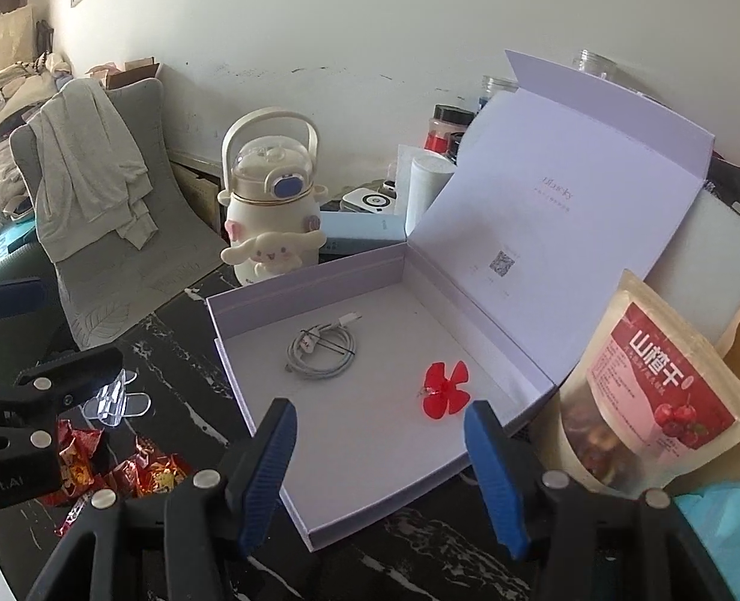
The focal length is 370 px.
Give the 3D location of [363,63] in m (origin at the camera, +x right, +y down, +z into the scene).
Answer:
(-0.014, -0.414, 0.549)

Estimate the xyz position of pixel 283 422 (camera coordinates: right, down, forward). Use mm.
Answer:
(-26, 37, 105)

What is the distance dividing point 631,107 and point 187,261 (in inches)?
37.01

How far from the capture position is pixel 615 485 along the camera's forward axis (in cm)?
20.3

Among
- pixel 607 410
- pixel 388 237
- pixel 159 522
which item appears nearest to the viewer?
pixel 159 522

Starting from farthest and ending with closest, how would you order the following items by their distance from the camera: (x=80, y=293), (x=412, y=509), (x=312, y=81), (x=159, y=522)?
(x=80, y=293) > (x=312, y=81) > (x=412, y=509) > (x=159, y=522)

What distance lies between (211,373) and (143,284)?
2.037 feet

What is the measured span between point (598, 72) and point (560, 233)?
25.5 centimetres

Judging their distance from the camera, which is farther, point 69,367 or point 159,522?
point 69,367

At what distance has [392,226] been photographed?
19.02 inches

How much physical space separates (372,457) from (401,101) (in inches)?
21.26

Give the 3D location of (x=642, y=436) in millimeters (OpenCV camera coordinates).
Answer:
(178, 88, 180)

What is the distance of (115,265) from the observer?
2.486ft

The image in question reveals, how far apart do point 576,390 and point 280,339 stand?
0.892 ft

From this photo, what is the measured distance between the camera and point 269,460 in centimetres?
8.9

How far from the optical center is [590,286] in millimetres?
262

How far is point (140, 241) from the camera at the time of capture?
811 millimetres

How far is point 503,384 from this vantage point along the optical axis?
32.6 centimetres

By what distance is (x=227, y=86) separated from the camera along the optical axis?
2.434 ft

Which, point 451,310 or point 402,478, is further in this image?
point 451,310

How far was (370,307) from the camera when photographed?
40.1cm

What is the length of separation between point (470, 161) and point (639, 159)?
0.178m
